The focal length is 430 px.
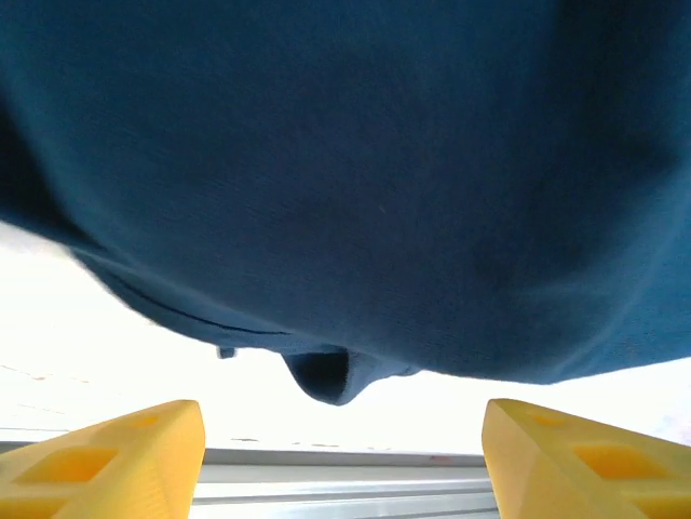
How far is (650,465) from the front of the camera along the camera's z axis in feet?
0.21

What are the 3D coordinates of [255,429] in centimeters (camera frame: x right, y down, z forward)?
(-3.5, 7.0, 17.6)

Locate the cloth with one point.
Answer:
(356, 183)

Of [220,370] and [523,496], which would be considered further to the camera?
[220,370]

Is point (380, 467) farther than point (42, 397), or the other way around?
point (380, 467)

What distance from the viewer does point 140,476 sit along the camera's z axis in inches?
2.60

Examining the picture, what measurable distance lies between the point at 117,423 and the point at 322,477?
0.16m

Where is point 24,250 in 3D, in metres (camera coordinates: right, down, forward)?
(-0.077, -0.003, 0.102)

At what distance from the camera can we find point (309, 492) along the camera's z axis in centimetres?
21.9

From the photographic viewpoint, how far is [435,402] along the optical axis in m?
0.21

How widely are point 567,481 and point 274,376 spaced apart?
0.379 ft

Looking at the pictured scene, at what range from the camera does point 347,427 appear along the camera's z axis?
198 mm

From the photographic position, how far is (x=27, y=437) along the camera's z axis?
0.454ft

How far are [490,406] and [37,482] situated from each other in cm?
8.0

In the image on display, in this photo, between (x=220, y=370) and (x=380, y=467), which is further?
(x=380, y=467)

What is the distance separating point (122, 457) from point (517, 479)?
68 mm

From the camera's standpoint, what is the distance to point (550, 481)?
0.07 m

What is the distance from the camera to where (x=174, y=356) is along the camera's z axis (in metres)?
0.14
